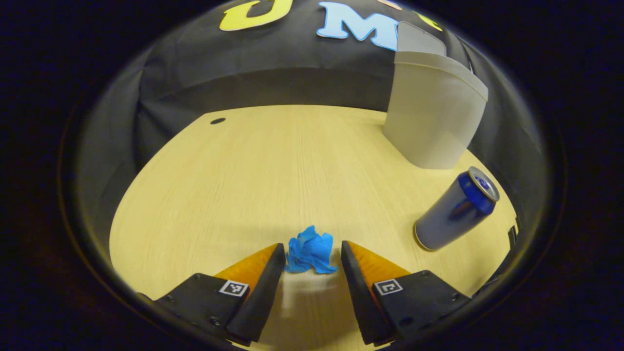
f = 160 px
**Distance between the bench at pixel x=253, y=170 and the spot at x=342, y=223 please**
Estimated: 0.175 m.

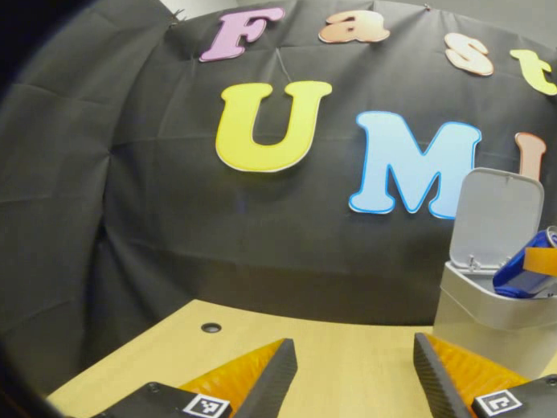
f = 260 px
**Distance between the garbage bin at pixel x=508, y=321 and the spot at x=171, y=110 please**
Estimated: 1.098 m.

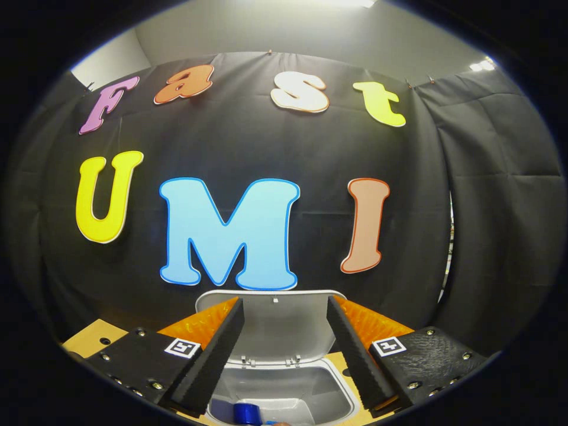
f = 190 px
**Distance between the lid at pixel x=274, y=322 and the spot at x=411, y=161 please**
Estimated: 0.650 m.

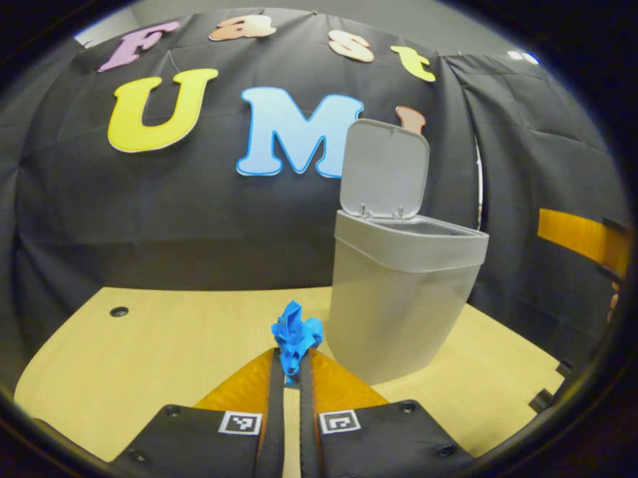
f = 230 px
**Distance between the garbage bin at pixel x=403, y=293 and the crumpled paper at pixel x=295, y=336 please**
Estimated: 0.178 m.

